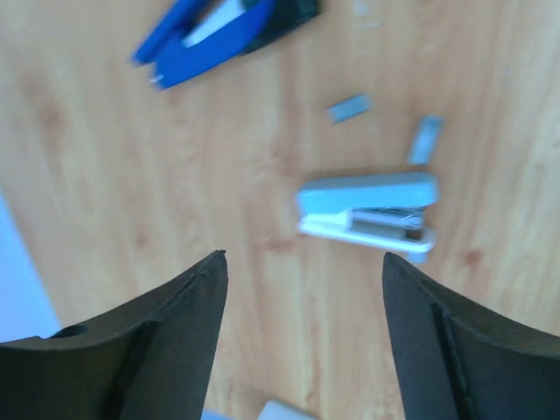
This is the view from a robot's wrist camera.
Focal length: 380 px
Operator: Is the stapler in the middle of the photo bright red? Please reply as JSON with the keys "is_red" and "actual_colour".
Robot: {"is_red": false, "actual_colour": "light blue and white"}
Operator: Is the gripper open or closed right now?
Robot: The gripper is open, with a wide gap between its fingers.
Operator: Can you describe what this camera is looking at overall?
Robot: The camera looks down at a wood-grained surface with a few office-type items on it, somewhat blurred. A small stapler lies near the middle with a couple of little bluish pieces close by, and a darker object sits at the top edge. Two dark gripper fingers reach in from the bottom.
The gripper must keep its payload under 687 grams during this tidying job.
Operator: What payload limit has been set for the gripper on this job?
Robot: The payload limit is 687 grams.
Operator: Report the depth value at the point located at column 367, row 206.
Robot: About 26.7 cm
